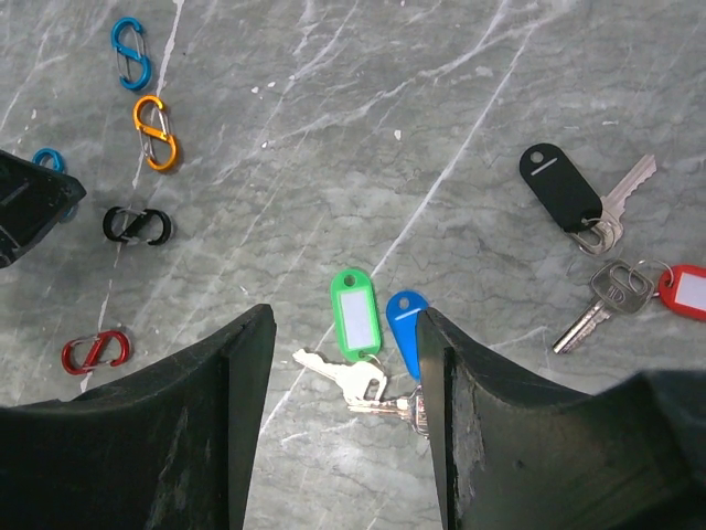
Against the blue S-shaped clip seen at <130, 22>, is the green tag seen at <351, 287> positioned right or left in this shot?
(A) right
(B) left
(A)

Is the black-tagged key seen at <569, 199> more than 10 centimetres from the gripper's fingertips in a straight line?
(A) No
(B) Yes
(B)

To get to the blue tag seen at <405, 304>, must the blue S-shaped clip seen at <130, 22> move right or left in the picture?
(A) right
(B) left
(A)

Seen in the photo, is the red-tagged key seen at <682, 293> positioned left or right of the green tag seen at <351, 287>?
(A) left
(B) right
(B)

